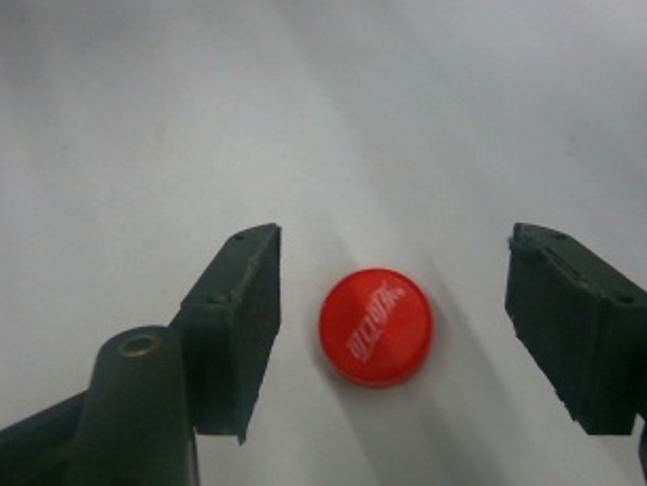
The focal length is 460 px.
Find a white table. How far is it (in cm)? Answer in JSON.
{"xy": [117, 136], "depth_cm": 15.7}
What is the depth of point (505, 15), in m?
0.16
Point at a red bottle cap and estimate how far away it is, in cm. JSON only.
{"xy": [376, 325], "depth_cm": 11.4}
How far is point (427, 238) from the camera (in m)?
0.13
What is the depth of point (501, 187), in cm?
13.6
